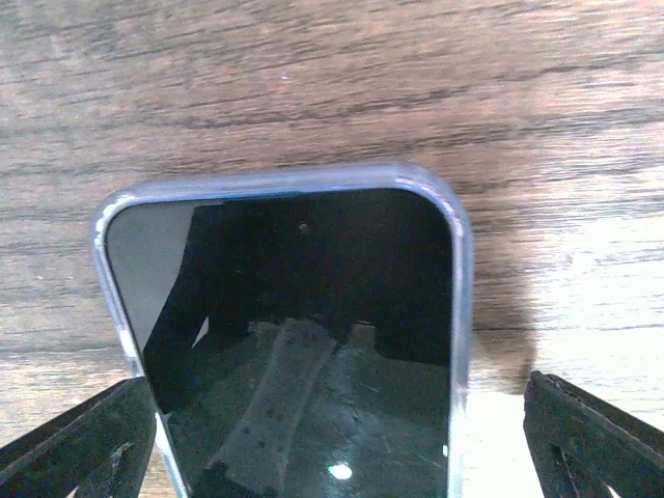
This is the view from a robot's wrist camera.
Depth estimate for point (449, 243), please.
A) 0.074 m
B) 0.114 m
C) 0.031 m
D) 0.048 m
A)
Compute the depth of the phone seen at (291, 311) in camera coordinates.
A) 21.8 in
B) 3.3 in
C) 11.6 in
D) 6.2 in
B)
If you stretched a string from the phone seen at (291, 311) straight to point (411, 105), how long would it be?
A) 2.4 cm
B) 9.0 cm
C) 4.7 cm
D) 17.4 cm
C)
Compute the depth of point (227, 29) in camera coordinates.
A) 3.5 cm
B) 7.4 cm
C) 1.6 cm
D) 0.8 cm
B)
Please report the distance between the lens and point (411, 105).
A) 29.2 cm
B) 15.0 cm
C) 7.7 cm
C)
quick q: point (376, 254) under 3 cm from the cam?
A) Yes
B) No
B)
